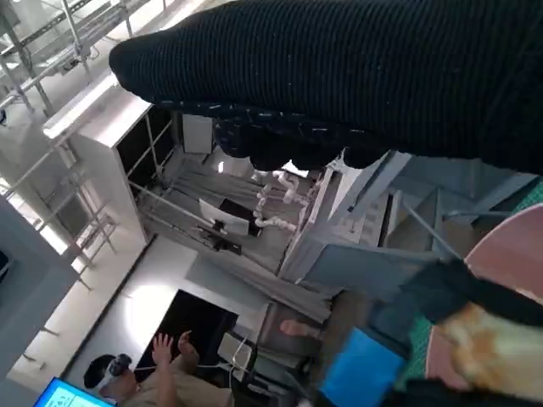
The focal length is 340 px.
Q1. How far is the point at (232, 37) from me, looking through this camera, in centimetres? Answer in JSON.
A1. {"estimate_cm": 7.8}

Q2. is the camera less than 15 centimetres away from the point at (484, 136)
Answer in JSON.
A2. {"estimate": true}

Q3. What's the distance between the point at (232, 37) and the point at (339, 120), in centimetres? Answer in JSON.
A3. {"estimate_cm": 3.1}

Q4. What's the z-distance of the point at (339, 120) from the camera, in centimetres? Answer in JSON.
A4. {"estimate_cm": 7.7}

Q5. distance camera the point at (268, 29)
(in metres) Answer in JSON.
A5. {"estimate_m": 0.076}

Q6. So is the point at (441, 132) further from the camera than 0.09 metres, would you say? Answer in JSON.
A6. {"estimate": false}

